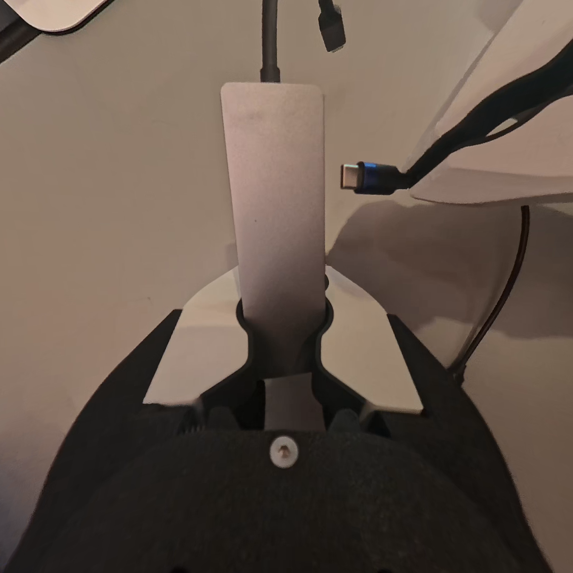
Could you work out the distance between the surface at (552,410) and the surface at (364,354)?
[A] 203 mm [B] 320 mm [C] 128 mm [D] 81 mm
[A] 203 mm
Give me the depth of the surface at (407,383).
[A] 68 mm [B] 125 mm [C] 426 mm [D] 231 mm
[A] 68 mm
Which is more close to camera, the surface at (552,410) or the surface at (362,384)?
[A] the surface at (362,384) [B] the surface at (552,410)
[A] the surface at (362,384)
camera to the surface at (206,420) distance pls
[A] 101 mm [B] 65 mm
[B] 65 mm
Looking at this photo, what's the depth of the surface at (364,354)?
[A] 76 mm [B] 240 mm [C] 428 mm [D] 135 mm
[A] 76 mm
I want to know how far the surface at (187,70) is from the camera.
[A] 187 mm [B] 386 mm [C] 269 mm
[A] 187 mm
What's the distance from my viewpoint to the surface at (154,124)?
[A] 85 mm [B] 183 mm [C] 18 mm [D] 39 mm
[B] 183 mm
